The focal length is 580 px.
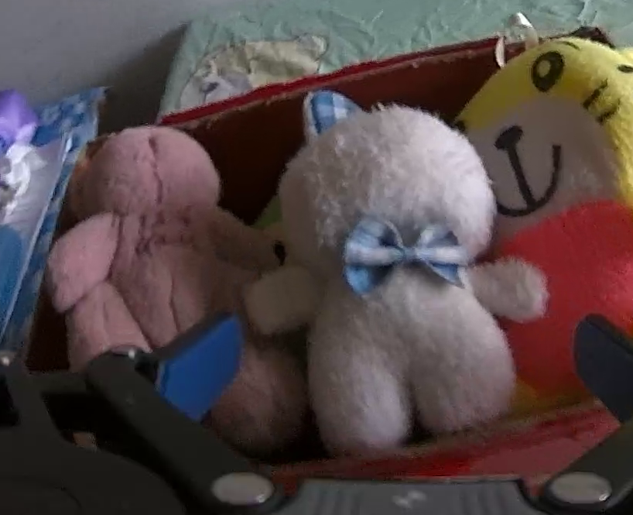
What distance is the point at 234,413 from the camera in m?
0.187

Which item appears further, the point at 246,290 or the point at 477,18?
the point at 477,18

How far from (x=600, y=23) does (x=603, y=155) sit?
0.334m

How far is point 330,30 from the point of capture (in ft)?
1.751

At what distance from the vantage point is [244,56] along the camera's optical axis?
0.540m

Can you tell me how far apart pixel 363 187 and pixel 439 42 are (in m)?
0.358

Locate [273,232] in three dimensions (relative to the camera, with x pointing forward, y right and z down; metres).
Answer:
(0.253, -0.019, -0.011)

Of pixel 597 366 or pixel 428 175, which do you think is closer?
pixel 597 366

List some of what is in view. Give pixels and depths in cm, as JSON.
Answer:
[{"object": "red shirt", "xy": [592, 279], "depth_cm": 18.2}, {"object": "pink plush", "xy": [141, 239], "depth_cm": 21.6}, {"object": "blue bow", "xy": [405, 252], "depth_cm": 17.9}, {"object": "red box", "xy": [365, 73], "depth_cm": 26.7}]

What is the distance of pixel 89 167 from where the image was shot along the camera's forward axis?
0.232 metres

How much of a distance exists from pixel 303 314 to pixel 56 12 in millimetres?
609

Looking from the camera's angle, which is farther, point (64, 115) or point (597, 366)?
point (64, 115)

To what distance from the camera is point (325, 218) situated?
18.0 centimetres

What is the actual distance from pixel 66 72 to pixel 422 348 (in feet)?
2.212

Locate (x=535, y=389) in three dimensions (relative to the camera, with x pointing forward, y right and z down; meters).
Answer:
(0.183, 0.073, 0.047)

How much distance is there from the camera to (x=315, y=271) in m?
0.193

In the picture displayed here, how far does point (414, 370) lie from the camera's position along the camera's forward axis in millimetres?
175

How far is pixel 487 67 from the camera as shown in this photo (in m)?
0.261
